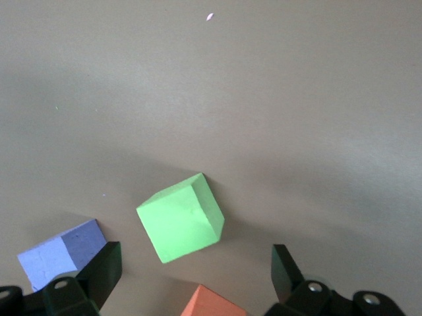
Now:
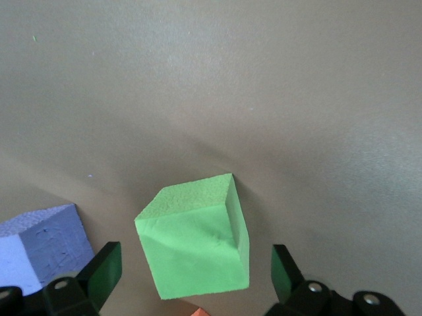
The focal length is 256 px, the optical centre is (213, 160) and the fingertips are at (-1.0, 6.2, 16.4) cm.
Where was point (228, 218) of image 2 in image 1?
[195, 194]
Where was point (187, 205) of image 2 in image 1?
[169, 193]
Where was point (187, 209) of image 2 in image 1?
[169, 194]
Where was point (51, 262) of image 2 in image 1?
[84, 258]
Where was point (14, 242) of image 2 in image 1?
[58, 243]
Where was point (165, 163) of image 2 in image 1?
[156, 175]
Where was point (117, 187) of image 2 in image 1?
[124, 199]
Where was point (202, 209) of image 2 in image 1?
[177, 192]
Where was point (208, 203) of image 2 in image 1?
[181, 188]
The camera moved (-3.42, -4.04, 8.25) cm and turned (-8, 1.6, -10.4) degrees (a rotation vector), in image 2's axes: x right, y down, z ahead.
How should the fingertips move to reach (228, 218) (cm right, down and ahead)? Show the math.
Match in image 1: (195, 194)
Lens distortion: small
Corrected for the turn = (195, 194) rotated by (8, -1.6, 10.4) degrees = (185, 154)
Disparity in y = 154 - 218 = -64 px
Pixels from centre = 154 - 160 = -6 px
Depth = (focal length * move down - pixels from centre * move ahead) / disparity = (256 * (-4.04) - (-6) * 8.25) / (-64) = (-1034.24 - (-49.5)) / (-64) = -984.74 / (-64) = 15.4 cm
Right of the camera = (x - centre x) * depth / focal length = (228 - 213) * 15.4 / 256 = 0.9 cm
Down from the camera = (y - centre y) * depth / focal length = (218 - 160) * 15.4 / 256 = 3.5 cm
From the fingertips = (right, down, depth) - fingertips = (0.9, 3.5, 15.4) - (-1.0, 6.2, 16.4) = (1.9, -2.7, -1.0) cm
Would the fingertips close on that exact spot? no
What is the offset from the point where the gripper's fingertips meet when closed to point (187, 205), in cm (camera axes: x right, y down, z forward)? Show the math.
Match in image 1: (169, 193)
Lens distortion: small
Corrected for the turn = (169, 193) rotated by (8, -1.6, 10.4) degrees = (160, 148)
Disparity in y = 148 - 205 = -57 px
Pixels from centre = 148 - 160 = -12 px
Depth = (focal length * move down - pixels from centre * move ahead) / disparity = (256 * (-4.04) - (-12) * 8.25) / (-57) = (-1034.24 - (-99)) / (-57) = -935.24 / (-57) = 16.4 cm
Right of the camera = (x - centre x) * depth / focal length = (187 - 213) * 16.4 / 256 = -1.7 cm
Down from the camera = (y - centre y) * depth / focal length = (205 - 160) * 16.4 / 256 = 2.9 cm
From the fingertips = (right, down, depth) - fingertips = (-1.7, 2.9, 16.4) - (-1.0, 6.2, 16.4) = (-0.7, -3.3, 0.0) cm
Would the fingertips close on that exact spot? no
